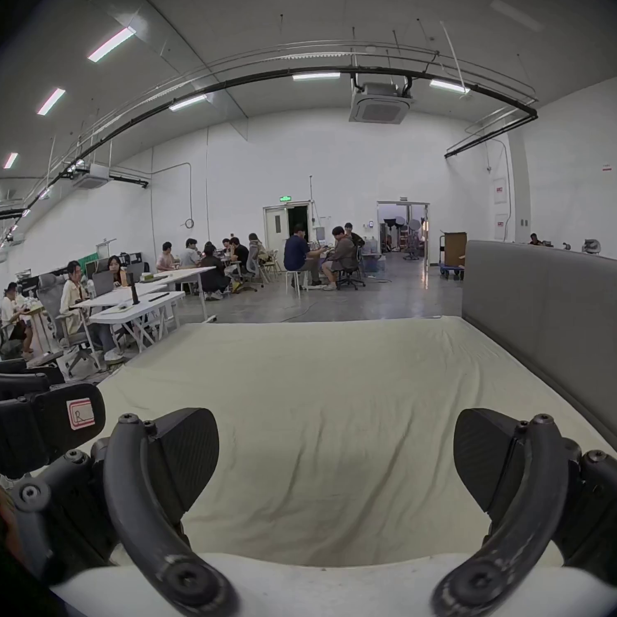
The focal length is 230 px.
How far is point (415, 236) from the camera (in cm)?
726.3
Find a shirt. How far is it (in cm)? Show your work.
Pixel: (295, 257)
Edge pixels: (294, 270), (298, 235)
Apparent span = √((298 − 294)² + (270 − 235)²) = 35 px
Physical span ≈ 62.0 cm
Depth = focal length × physical span ÷ apparent span = 230 × 62.0 ÷ 35 = 407.4 cm
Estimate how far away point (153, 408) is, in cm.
63.1
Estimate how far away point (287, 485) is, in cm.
42.8
